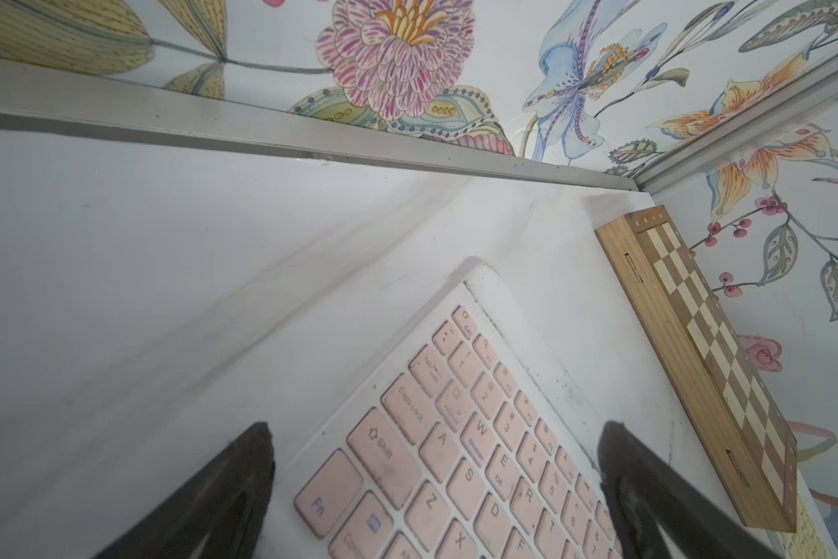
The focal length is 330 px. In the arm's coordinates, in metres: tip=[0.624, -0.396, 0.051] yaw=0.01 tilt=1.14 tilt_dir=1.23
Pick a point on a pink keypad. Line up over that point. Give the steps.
Pink keypad: at (480, 454)
Going straight down, the gripper lands at: (381, 449)
Offset right in the image ≈ 0.046 m
Offset up in the image ≈ 0.000 m
Image right, in the arm's axes = (cos(yaw), sin(yaw)) = (cos(0.01), sin(0.01)) = (1.000, 0.010)
Image up, in the arm's axes = (-sin(yaw), cos(yaw)) = (-0.010, 1.000)
Move = offset right × image right + offset up × image up = 0.046 × (1.000, 0.010) + 0.000 × (-0.010, 1.000) = (0.046, 0.000) m
Target = tip + move = (0.624, -0.396) + (0.046, 0.000) = (0.670, -0.396) m
Length of the move = √(0.046² + 0.000²) = 0.046 m
Lined up before moving (within 0.02 m)? 0.046 ≥ 0.02, so no
